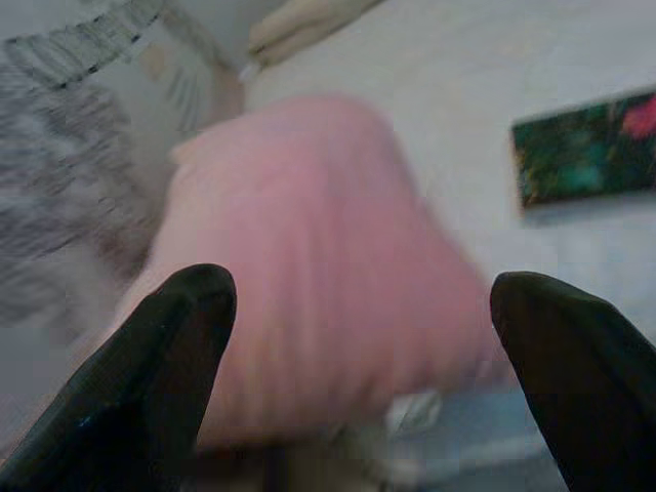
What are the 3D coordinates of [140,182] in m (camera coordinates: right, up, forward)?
(-0.208, 0.067, 0.457)

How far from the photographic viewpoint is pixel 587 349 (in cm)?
6.7

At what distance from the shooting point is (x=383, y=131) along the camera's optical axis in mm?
403

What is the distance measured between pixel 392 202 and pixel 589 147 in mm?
226

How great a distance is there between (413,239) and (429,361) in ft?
0.252

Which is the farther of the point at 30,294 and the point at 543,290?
the point at 30,294

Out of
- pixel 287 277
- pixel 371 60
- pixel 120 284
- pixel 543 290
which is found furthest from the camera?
pixel 371 60

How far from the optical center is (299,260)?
0.793 ft

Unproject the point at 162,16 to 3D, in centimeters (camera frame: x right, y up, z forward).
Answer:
(-40.7, 55.2, 100.7)

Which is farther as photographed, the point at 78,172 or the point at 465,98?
the point at 465,98

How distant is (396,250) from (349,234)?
0.101ft

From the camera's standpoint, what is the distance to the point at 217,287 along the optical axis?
0.093 meters

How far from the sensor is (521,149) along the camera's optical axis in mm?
419

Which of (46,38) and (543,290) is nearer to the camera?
(543,290)

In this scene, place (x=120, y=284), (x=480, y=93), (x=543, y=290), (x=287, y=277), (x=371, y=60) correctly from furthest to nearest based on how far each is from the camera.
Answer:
(x=371, y=60), (x=480, y=93), (x=120, y=284), (x=287, y=277), (x=543, y=290)

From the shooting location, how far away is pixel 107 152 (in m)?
0.435

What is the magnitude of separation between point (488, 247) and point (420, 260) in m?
0.133

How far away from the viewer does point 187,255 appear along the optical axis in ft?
0.845

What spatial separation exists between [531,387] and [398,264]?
0.168m

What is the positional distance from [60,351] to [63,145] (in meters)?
0.210

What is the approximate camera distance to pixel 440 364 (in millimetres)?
239

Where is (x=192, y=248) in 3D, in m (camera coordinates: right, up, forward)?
(-0.086, -0.003, 0.261)

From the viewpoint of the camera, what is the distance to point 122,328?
0.232 feet
